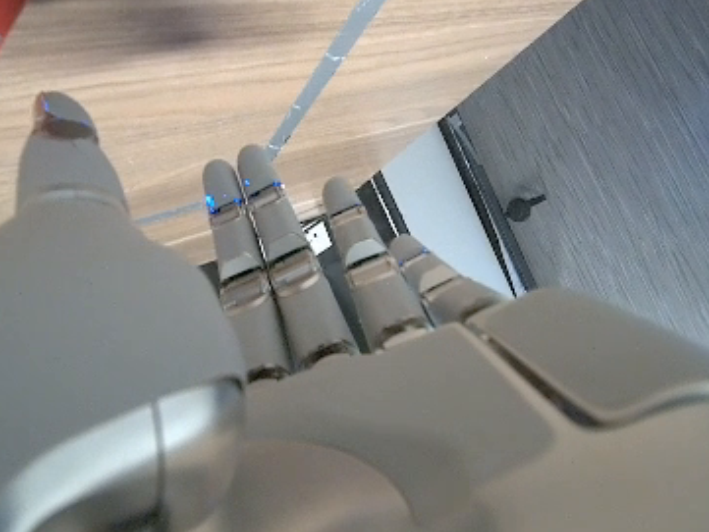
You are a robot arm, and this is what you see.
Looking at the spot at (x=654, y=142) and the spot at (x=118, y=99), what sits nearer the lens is the spot at (x=118, y=99).
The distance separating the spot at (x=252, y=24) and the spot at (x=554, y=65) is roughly 1.55 metres.
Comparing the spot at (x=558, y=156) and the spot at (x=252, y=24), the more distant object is the spot at (x=558, y=156).
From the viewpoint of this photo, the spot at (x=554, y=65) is 1.52 metres away.
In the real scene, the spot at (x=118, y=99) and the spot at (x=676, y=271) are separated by 1.63 metres, point to point.
